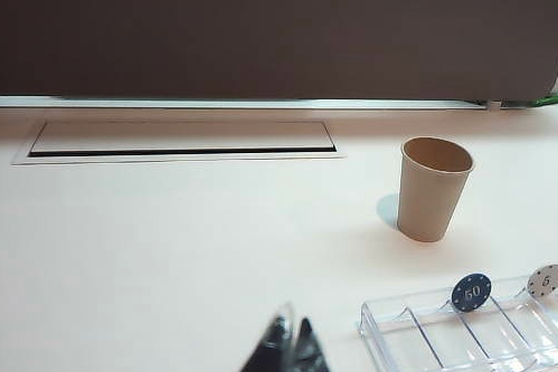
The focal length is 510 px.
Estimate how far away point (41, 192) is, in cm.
52.7
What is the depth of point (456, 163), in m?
0.530
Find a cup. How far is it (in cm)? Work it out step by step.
Pixel: (433, 211)
Edge pixels: (433, 241), (438, 138)
Apparent size = sqrt((438 - 433)^2 + (241 - 138)^2) = 103 px
Real size: about 10.7 cm
Depth = focal length * real size / apparent size = 510 * 10.7 / 103 = 53.0 cm
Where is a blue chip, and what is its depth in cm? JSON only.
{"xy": [472, 291], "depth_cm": 43.6}
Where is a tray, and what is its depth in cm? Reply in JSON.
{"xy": [431, 349], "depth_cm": 40.2}
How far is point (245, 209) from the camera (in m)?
0.542
